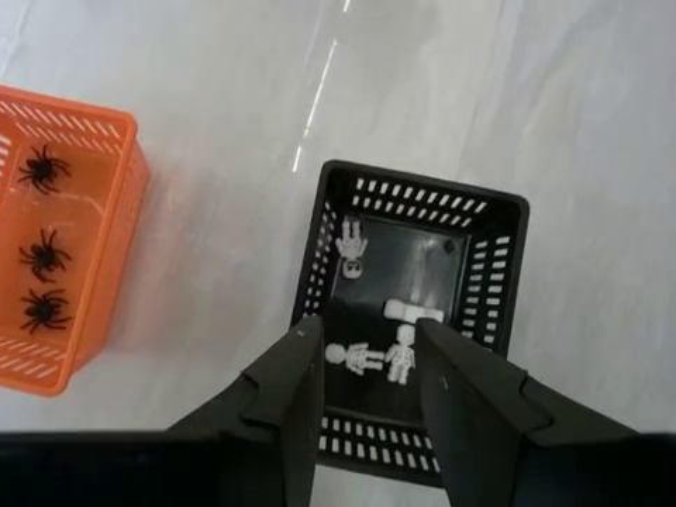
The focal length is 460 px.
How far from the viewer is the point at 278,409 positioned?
0.063m

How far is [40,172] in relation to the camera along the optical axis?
285mm

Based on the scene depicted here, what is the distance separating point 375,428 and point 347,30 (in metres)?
0.257

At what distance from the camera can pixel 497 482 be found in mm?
65

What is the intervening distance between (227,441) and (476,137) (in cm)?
29.7

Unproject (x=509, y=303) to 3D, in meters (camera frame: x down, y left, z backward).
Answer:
(0.026, -0.088, -0.235)

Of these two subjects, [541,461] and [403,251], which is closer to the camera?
[541,461]

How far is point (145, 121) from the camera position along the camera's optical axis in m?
0.297

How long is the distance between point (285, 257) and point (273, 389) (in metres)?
0.223

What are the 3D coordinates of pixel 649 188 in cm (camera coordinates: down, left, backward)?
(-4.3, -20.4, -30.0)

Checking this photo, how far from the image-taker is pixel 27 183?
28.6 centimetres

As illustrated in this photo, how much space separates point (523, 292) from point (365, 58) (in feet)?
0.604

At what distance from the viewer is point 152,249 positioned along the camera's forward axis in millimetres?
288

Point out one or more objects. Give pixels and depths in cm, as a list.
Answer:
- black tray (497, 226): 25.8 cm

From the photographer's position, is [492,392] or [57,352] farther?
[57,352]

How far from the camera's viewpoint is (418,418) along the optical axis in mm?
274

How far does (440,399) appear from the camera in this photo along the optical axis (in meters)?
0.087

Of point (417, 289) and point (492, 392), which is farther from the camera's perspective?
point (417, 289)
